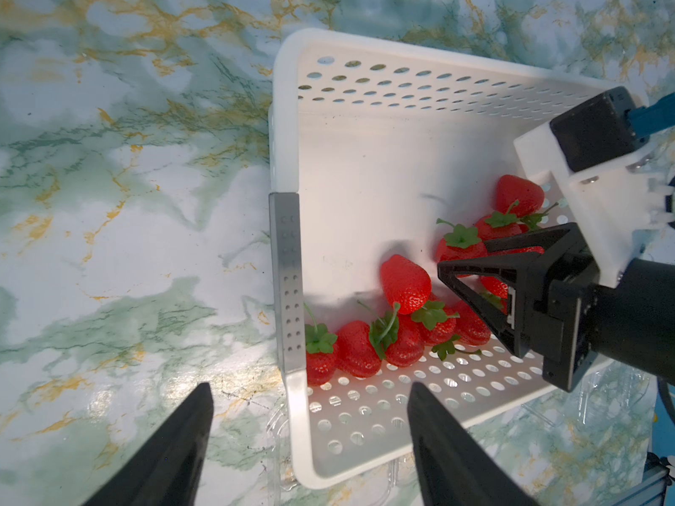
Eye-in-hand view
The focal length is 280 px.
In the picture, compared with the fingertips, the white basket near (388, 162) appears higher.
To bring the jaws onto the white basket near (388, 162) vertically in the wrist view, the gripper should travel 3.4 centimeters up.
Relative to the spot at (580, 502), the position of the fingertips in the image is higher.
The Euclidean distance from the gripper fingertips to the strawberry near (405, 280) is 15.7 centimeters.
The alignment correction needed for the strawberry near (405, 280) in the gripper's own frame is 8.2 centimeters right and 4.3 centimeters down.
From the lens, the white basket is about 23.7 centimeters away.
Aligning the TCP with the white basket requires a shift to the right.
